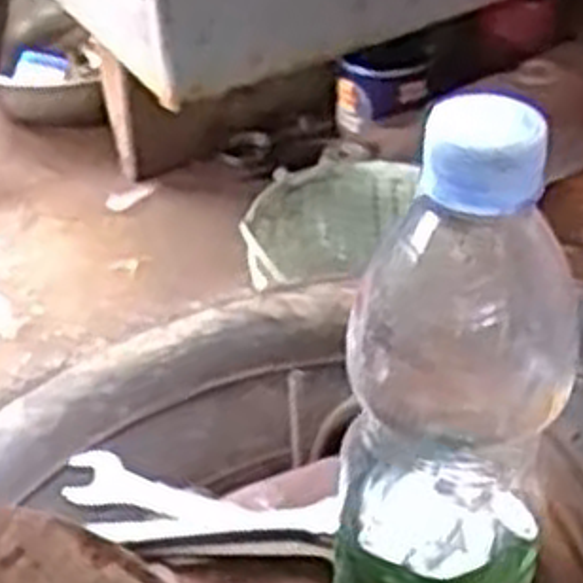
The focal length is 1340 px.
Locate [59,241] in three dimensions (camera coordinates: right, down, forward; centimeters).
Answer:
(-19.9, -4.3, 116.6)

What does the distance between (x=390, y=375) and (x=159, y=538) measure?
0.204m

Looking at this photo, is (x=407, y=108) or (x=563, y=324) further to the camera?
(x=407, y=108)

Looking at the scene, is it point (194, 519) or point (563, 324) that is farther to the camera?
point (194, 519)

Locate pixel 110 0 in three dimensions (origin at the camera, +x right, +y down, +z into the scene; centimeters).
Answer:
(-13.5, -21.7, 100.8)

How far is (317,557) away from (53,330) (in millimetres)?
590

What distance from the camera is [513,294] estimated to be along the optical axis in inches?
15.15

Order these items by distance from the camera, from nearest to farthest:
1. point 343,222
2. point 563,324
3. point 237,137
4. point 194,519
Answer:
point 563,324, point 194,519, point 343,222, point 237,137

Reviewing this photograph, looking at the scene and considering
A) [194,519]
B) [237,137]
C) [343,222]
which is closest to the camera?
[194,519]

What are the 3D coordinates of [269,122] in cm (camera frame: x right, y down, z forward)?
(-2.0, -16.0, 126.6)

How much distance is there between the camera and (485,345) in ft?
1.236

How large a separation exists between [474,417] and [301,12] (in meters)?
0.659

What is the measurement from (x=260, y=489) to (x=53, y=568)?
11.9cm

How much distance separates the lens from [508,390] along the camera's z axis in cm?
38.1

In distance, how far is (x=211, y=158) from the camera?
1272 mm

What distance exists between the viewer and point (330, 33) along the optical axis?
1.021 m

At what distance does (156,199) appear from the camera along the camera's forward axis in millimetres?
1212

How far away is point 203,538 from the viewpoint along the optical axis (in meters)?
0.545

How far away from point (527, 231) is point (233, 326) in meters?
0.438

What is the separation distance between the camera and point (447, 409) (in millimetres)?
388

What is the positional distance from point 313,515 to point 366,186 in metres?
0.520

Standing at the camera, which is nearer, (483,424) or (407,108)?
(483,424)

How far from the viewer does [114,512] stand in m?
0.558
